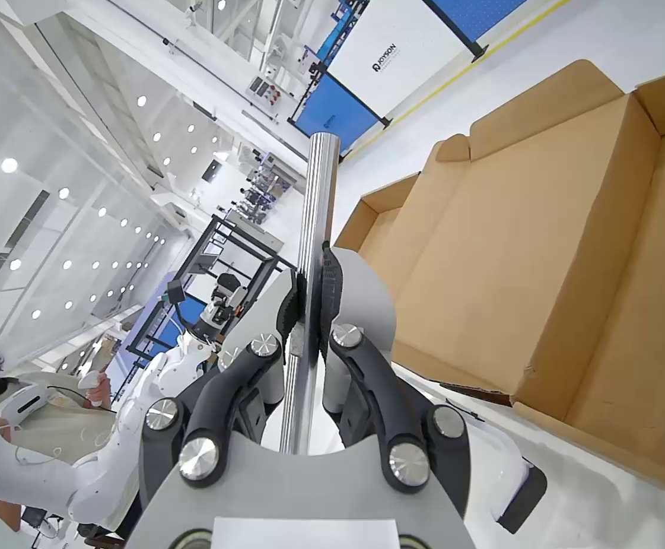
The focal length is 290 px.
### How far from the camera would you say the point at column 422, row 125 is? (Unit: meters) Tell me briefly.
Close to 2.76 m.

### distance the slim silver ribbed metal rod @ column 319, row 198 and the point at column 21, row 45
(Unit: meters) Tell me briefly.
Close to 4.52 m.

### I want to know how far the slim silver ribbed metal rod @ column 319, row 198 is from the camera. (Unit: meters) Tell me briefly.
Roughly 0.13 m.

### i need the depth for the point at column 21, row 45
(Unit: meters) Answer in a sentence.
That's 2.45 m.

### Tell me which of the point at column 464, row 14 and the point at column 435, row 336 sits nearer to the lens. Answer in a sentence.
The point at column 435, row 336 is the nearer one.

